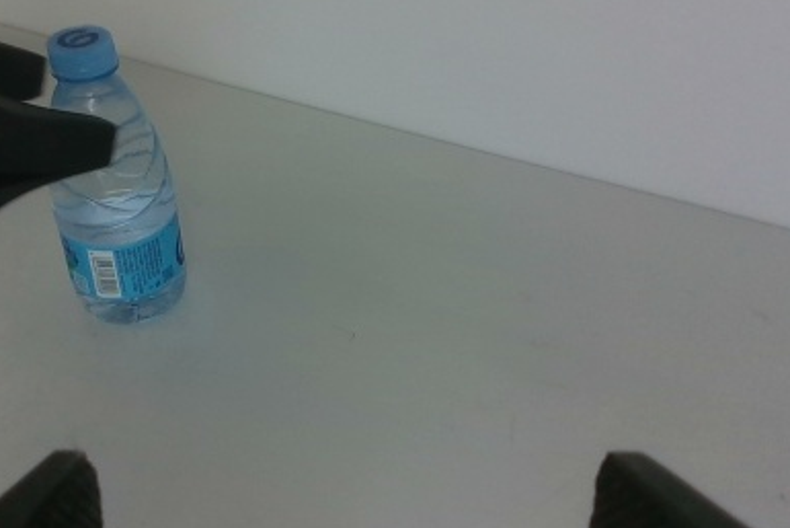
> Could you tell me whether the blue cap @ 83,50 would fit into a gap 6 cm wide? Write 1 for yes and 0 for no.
1
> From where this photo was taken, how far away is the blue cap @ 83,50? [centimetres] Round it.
approximately 44 cm
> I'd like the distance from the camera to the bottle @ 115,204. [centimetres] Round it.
approximately 48 cm
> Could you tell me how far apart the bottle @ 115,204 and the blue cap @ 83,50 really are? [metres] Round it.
approximately 0.08 m
